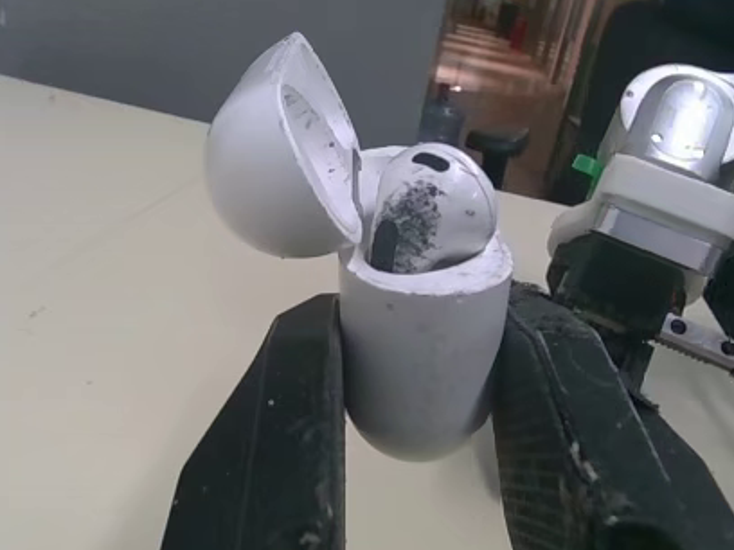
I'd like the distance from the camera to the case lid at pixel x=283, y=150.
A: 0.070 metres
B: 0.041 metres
A
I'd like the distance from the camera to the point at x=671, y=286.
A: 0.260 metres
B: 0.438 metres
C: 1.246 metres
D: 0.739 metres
A
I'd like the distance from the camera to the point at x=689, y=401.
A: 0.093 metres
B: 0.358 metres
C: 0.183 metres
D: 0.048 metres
B
